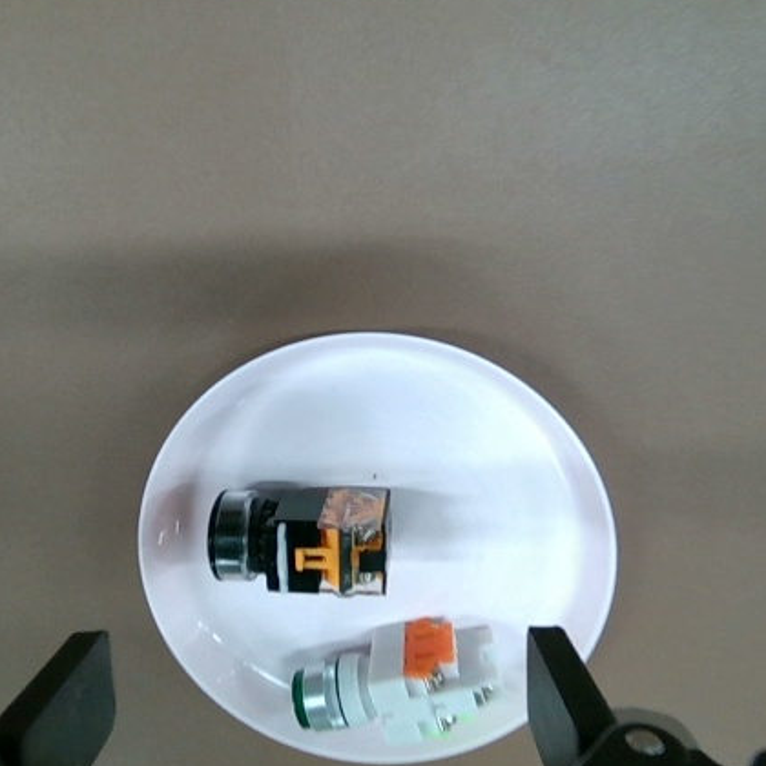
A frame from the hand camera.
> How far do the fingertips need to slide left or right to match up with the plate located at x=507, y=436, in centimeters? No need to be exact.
Right: 7 centimeters
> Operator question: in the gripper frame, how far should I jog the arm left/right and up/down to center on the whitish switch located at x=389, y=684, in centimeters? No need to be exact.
Right: 2 centimeters, then down: 7 centimeters
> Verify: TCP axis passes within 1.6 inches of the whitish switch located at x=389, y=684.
No
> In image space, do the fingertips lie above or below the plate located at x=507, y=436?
Below
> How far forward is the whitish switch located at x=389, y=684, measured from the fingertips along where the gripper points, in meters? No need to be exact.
0.10 meters
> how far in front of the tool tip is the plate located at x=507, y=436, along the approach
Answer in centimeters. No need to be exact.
11 centimeters
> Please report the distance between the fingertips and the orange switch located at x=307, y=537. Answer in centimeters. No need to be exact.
9 centimeters
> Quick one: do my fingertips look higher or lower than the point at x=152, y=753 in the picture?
Higher
